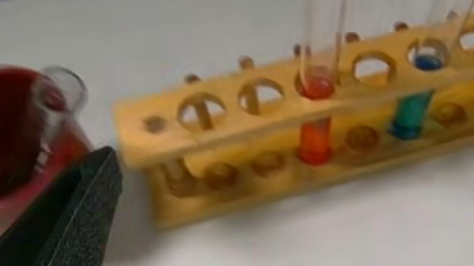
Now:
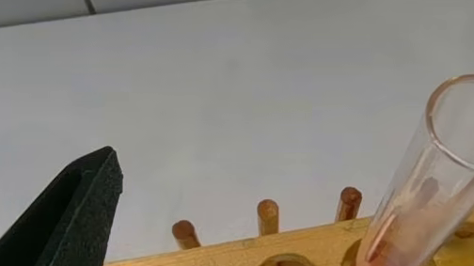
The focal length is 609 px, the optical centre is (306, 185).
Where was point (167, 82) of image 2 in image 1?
[166, 16]
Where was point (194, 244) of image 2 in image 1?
[198, 82]
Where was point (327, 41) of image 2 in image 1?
out of view
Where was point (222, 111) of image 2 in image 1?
[209, 31]
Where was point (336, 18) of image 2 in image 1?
out of view
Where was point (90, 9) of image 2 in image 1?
out of view
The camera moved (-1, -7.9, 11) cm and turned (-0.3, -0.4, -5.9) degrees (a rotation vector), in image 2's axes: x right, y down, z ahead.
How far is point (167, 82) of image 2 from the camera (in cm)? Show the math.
In image 1: (166, 16)
Lens distortion: small
Without the rotation = (166, 16) rotated by (0.3, 0.4, 5.9) degrees = (189, 0)
Shift in y = 0 - 82 = -82 px
Pixels from centre = 0 - 185 = -185 px
Depth = (focal length * move down - pixels from centre * move ahead) / shift = (609 * (-7.9) - (-185) * 11) / (-82) = (-4811.1 - (-2035)) / (-82) = -2776.1 / (-82) = 33.9 cm
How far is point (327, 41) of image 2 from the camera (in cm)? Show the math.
In image 1: out of view, so can't triangulate
Depth by eye ≈ 34.8 cm
